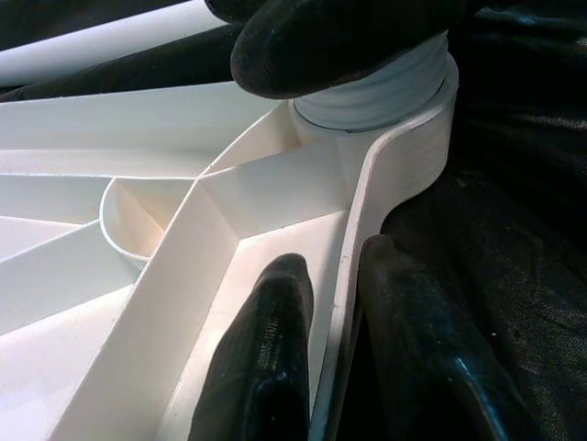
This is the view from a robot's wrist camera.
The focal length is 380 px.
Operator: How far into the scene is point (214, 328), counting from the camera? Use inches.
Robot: 5.2 inches from the camera.
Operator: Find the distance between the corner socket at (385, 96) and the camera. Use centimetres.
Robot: 11.3 centimetres, roughly.
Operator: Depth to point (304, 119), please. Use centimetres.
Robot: Looks like 13.7 centimetres.
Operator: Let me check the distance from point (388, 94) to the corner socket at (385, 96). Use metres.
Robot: approx 0.001 metres
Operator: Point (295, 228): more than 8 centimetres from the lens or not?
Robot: yes
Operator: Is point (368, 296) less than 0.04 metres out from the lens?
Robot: no
